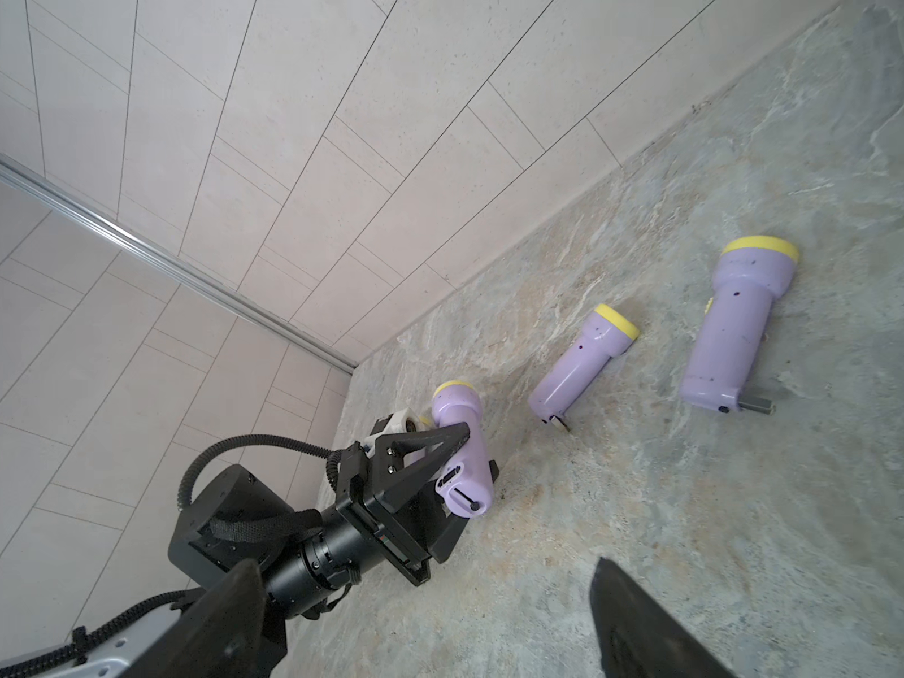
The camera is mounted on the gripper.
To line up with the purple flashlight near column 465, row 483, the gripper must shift right.
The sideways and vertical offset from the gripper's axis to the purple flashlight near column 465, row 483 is 1in right and 4in down.
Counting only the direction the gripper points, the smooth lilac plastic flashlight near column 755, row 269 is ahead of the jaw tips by 8in.
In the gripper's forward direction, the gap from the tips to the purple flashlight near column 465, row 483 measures 5in.
